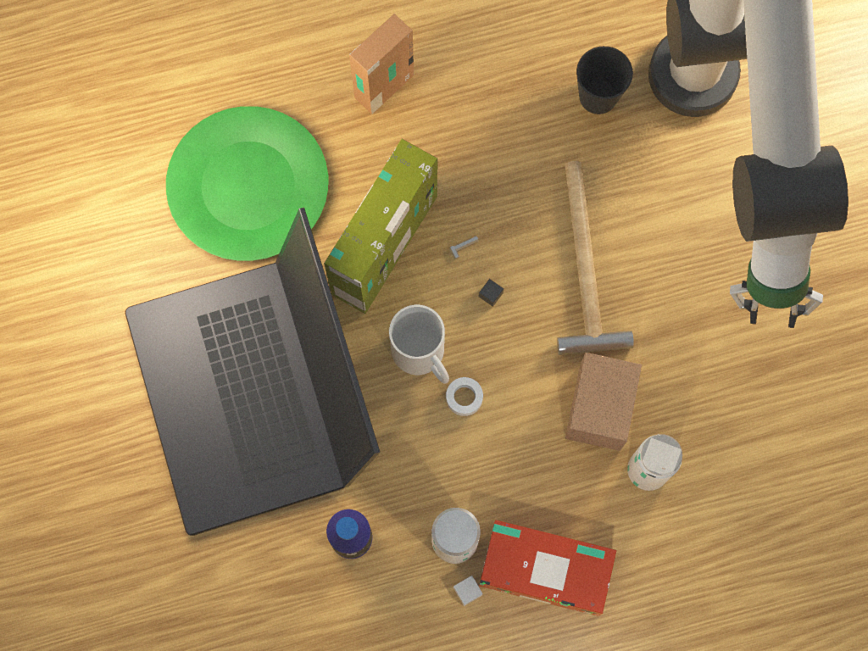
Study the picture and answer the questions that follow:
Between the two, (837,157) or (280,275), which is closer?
(837,157)

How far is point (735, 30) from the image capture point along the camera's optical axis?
2.229m

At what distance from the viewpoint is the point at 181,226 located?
2.380 meters

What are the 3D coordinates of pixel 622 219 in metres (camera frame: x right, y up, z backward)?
(0.285, 0.161, -2.402)

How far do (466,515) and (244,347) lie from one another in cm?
43.0

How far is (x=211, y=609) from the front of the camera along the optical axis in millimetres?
2263

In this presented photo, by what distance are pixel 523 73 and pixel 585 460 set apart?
2.001 ft

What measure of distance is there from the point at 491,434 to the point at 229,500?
0.391 metres

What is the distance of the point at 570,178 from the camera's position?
2.392m

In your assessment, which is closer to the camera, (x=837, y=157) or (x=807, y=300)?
(x=837, y=157)

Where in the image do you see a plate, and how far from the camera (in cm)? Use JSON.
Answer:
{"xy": [245, 181], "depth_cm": 241.1}

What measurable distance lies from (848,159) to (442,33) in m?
0.653

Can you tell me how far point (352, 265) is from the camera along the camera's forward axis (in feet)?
7.229

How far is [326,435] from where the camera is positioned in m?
2.310

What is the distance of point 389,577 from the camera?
227.4cm

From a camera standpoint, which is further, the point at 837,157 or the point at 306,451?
the point at 306,451

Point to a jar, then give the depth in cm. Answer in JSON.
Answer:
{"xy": [654, 462], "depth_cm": 216.7}

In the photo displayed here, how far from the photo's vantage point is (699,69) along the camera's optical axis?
233.1cm

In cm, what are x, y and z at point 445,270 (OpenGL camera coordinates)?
(1.7, 8.2, -238.2)
